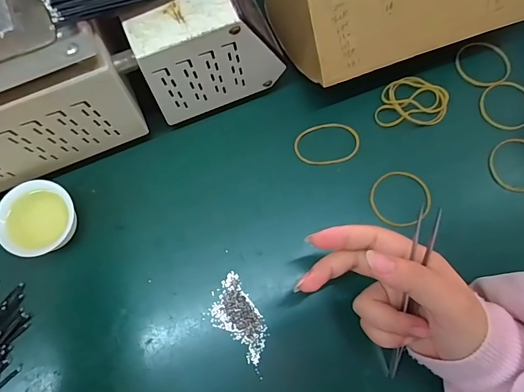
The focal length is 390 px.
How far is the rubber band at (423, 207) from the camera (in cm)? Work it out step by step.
Endpoints: (369, 199), (432, 199)
Physical size ≈ 4.9 cm
Size in the image = 432 - 369 = 63 px
Depth = focal length × physical size / size in the image = 390 × 4.9 / 63 = 30.3 cm
